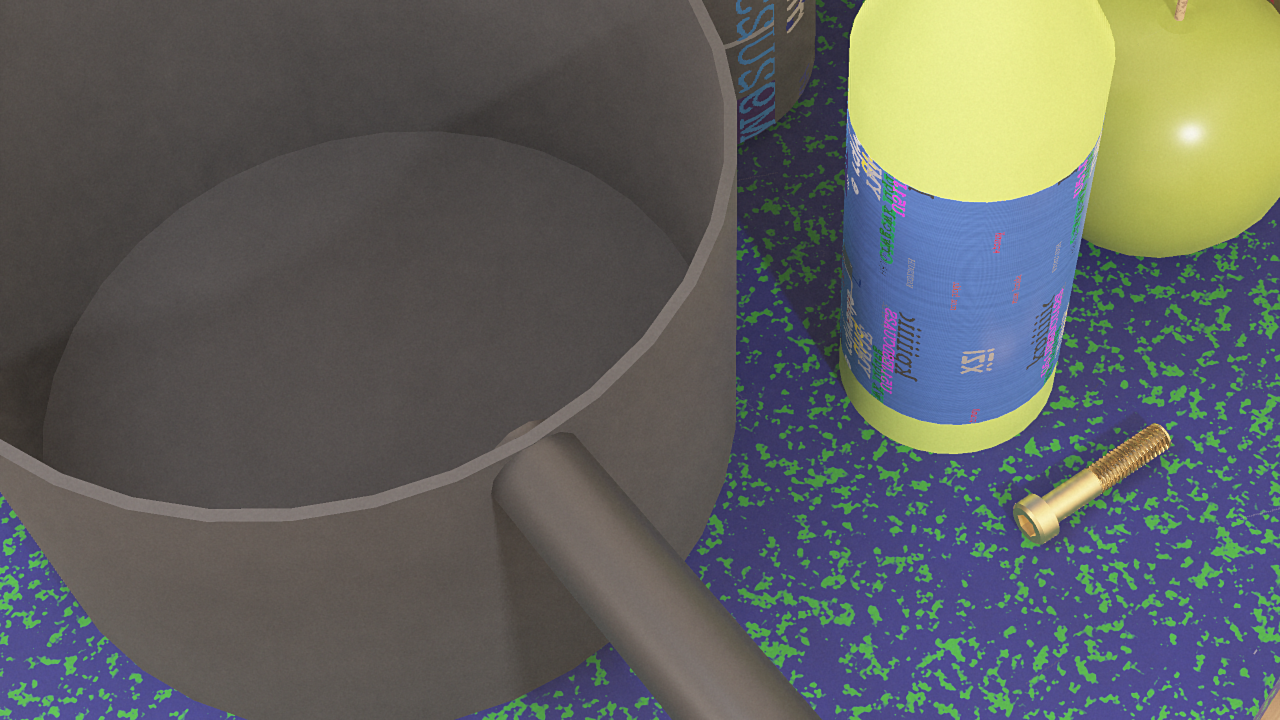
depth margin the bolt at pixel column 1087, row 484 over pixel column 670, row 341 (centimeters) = 8.5
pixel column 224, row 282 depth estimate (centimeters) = 59.9
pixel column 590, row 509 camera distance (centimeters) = 41.9
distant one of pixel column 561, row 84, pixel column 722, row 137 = pixel column 561, row 84
